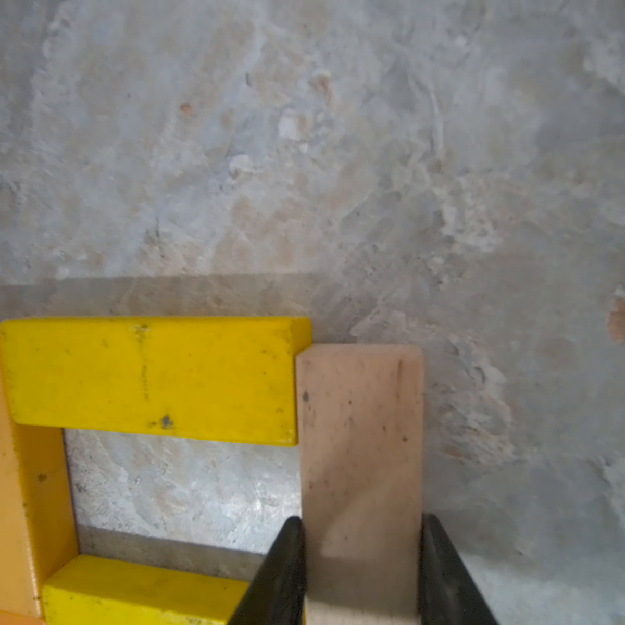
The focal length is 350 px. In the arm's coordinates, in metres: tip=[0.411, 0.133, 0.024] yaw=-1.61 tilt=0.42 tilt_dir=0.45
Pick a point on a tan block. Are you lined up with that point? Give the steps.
Tan block: pixel (358, 433)
Spot straight below the gripper: (358, 531)
Offset right in the image: about 0.003 m
Offset up in the image: about 0.030 m
Image right, in the arm's axes = (cos(yaw), sin(yaw)) = (cos(-1.61), sin(-1.61)) = (-0.039, -0.999)
Image up, in the arm's axes = (-sin(yaw), cos(yaw)) = (0.999, -0.039)
Move = offset right * image right + offset up * image up = 0.003 * (-0.039, -0.999) + 0.030 * (0.999, -0.039) = (0.030, -0.004) m
Target = tip + move = (0.411, 0.133) + (0.030, -0.004) = (0.441, 0.129) m
Length of the move = sqrt(0.030^2 + (-0.004)^2) = 0.030 m
Lined up (within 0.02 m)? 0.030 >= 0.02, so no
